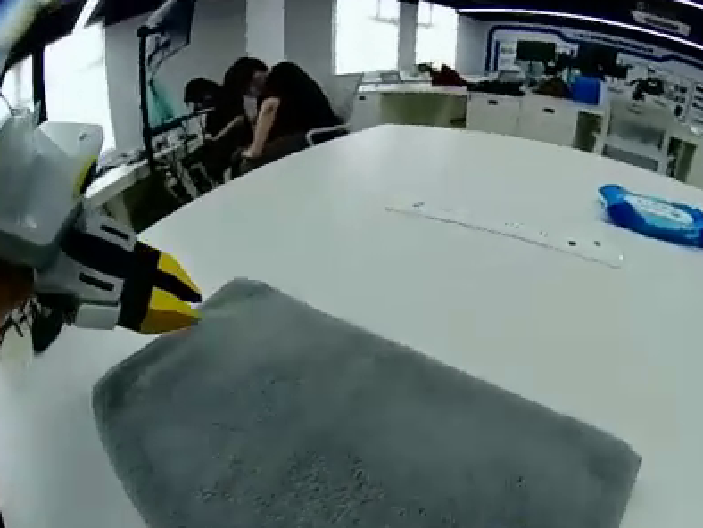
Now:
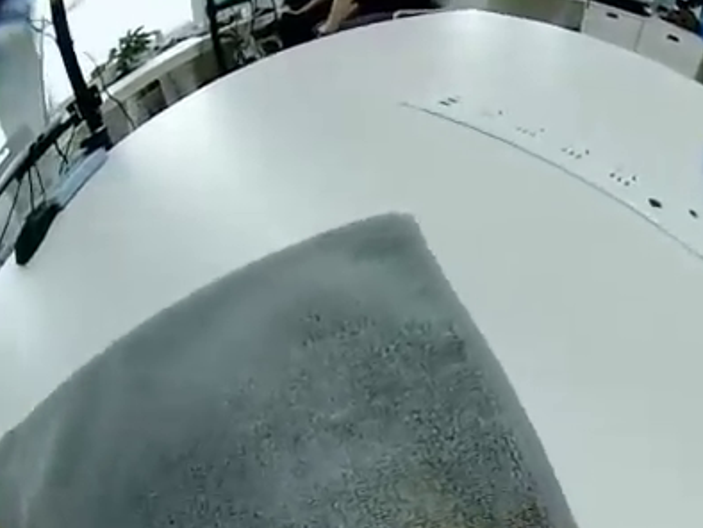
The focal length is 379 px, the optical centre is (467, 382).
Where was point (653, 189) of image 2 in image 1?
[568, 235]
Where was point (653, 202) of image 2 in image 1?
[571, 243]
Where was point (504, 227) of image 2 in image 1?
[492, 272]
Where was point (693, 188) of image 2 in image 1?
[592, 228]
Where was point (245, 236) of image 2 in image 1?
[322, 295]
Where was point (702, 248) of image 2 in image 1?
[607, 261]
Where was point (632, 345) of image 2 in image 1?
[584, 312]
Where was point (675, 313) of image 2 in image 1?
[601, 295]
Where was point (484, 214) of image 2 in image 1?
[478, 267]
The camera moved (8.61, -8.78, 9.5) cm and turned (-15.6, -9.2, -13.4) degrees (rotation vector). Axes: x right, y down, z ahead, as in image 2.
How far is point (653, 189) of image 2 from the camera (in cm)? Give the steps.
Match in image 1: (568, 235)
Lens distortion: too large to triangulate
Depth by eye: about 22.7 cm
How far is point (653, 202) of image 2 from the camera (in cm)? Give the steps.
Match in image 1: (571, 243)
Lens distortion: too large to triangulate
Depth by eye: about 21.9 cm
